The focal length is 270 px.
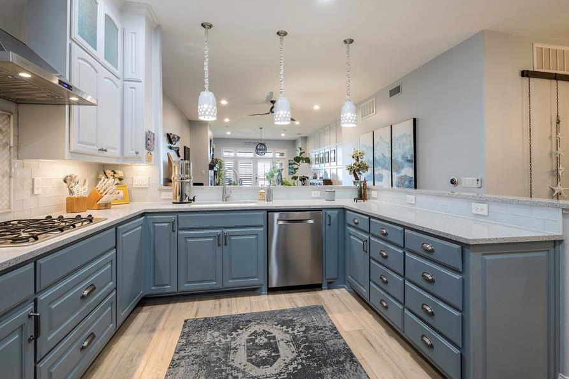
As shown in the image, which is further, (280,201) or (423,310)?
(280,201)

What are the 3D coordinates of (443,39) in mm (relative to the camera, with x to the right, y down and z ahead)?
(1853, -1754, 3074)

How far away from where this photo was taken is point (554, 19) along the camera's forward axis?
2678 mm

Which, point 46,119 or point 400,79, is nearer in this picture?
point 46,119

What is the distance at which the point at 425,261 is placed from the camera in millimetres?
1645

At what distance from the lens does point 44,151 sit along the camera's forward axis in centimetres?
183

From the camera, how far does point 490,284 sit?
136 centimetres

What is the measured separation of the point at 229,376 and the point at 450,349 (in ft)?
4.14

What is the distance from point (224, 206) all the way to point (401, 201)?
181 cm

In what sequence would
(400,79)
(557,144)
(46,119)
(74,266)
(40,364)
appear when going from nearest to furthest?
1. (40,364)
2. (74,266)
3. (46,119)
4. (557,144)
5. (400,79)

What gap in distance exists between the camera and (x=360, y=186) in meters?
3.26

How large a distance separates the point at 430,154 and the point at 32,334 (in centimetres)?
414

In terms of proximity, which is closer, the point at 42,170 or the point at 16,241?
the point at 16,241

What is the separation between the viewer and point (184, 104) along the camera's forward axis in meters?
5.86

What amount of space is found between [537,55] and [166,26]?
4.17 metres

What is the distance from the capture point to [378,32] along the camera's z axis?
291 cm

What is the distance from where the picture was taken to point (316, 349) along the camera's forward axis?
1.89 metres

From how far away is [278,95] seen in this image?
5.28m

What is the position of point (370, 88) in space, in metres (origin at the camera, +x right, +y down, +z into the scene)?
(1.55, -1.83, 4.79)

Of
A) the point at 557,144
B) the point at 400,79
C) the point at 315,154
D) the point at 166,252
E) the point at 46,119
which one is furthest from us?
the point at 315,154

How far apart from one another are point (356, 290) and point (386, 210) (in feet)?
2.77

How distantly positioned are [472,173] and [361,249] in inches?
68.5

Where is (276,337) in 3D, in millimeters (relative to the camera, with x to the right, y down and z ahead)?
(-60, 1094, 2032)
